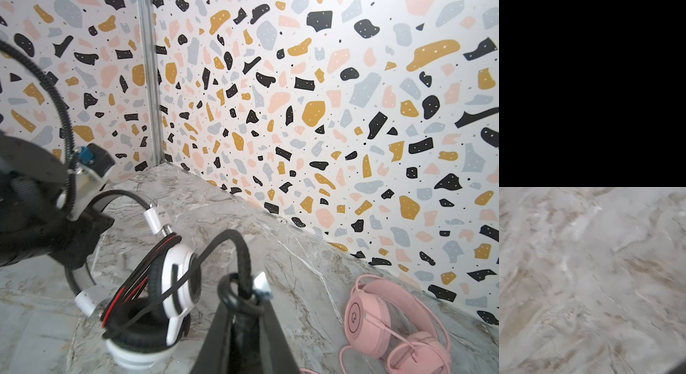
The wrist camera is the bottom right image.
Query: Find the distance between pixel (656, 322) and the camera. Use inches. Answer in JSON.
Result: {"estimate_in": 11.4}
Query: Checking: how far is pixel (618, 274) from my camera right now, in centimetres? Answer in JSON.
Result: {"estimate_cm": 32.9}
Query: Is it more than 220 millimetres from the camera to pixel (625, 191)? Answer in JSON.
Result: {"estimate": true}
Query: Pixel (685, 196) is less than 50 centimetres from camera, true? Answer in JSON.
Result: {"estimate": true}
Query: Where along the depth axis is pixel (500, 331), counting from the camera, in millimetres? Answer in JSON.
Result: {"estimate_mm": 298}
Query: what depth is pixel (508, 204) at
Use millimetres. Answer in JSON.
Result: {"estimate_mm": 418}
